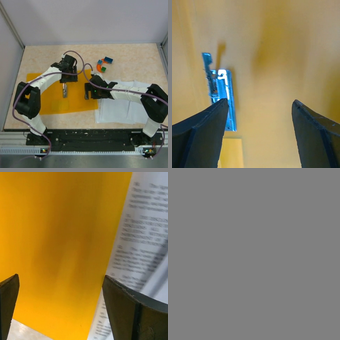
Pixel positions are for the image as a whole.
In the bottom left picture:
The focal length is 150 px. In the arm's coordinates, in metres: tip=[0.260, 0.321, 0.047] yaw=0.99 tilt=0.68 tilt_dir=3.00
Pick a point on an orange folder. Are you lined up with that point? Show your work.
Orange folder: at (38, 241)
Going straight down, the gripper lands at: (67, 269)
Offset right in the picture ≈ -0.036 m
Offset up in the picture ≈ 0.030 m
Picture right, in the arm's axes = (cos(yaw), sin(yaw)) = (cos(0.99), sin(0.99)) = (0.549, 0.836)
Picture up, in the arm's axes = (-sin(yaw), cos(yaw)) = (-0.836, 0.549)
Move = offset right × picture right + offset up × picture up = -0.036 × (0.549, 0.836) + 0.030 × (-0.836, 0.549) = (-0.045, -0.014) m
New position = tip + move = (0.260, 0.321) + (-0.045, -0.014) = (0.215, 0.307) m
Length of the move = √((-0.045)² + (-0.014)²) = 0.047 m
Lined up (within 0.02 m)? 0.047 ≥ 0.02, so no
